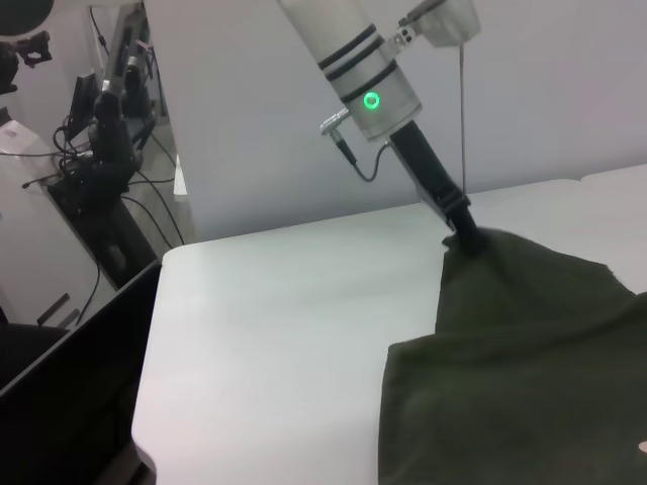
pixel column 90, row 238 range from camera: 187 cm
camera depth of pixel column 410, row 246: 76 cm
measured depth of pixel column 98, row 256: 190 cm
